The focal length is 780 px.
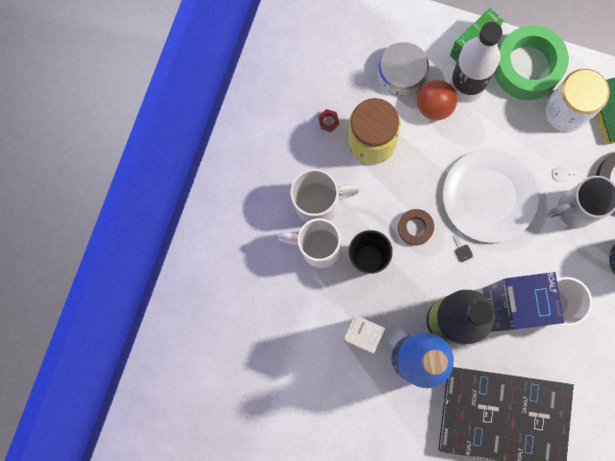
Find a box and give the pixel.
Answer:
[525,302]

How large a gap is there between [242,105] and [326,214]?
0.264 meters

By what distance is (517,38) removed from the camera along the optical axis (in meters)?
1.281

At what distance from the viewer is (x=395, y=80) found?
1294 millimetres

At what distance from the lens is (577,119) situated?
1.227m

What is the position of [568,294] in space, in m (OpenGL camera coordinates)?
(0.418, -0.102, -1.243)

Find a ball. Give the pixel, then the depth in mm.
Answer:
[436,100], 1255 mm

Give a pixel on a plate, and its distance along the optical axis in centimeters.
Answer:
(490,195), 128.9 centimeters

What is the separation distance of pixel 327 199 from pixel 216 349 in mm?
307

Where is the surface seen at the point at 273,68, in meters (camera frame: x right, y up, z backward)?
(-0.059, 0.279, -1.344)

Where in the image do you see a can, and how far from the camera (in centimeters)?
[577, 100], 119.7 centimeters

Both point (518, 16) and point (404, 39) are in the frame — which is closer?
point (404, 39)

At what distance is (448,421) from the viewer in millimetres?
1212

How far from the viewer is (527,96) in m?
1.296

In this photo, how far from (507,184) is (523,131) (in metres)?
0.098

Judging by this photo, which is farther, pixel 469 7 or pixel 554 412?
pixel 469 7

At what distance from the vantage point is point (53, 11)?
2.044 meters

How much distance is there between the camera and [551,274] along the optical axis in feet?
3.542

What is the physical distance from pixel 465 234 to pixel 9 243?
121.7cm

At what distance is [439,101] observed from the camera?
4.116ft
